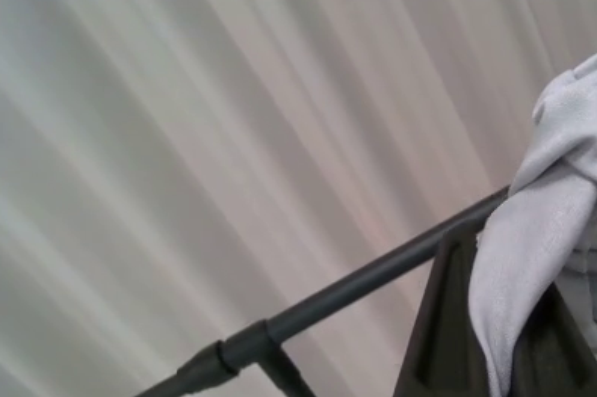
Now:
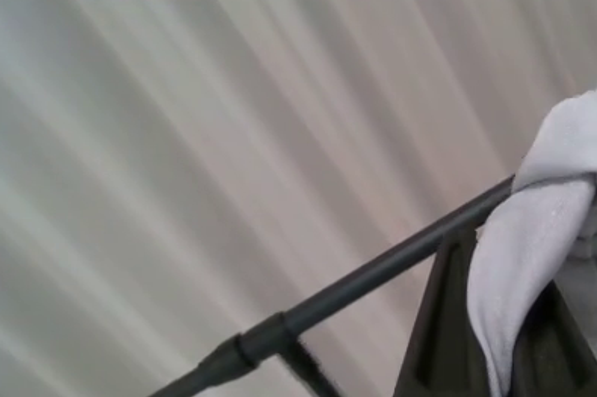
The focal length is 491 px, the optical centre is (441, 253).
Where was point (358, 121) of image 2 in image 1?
[347, 125]
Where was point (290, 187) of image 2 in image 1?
[277, 191]
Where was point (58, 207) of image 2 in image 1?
[37, 207]
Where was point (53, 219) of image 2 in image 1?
[32, 219]
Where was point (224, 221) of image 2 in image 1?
[209, 224]
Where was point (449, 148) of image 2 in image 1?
[439, 154]
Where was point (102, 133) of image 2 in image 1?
[84, 132]
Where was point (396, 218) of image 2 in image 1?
[384, 223]
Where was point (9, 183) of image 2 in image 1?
out of view
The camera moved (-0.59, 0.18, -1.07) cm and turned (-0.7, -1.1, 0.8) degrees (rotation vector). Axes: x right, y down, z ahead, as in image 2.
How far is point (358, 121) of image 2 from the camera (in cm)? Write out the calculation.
Match in image 1: (347, 125)
Lens distortion: small
Corrected for the turn = (347, 125) rotated by (0.7, 1.1, -0.8) degrees = (355, 120)
Parallax in x = 355 - 358 = -3 px, too small to triangulate
Estimated depth ≈ 101.4 cm
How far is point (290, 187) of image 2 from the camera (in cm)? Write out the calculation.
Match in image 1: (277, 191)
Lens distortion: small
Corrected for the turn = (277, 191) rotated by (0.7, 1.1, -0.8) degrees = (286, 188)
Parallax in x = 286 - 290 = -4 px, too small to triangulate
Estimated depth ≈ 103.7 cm
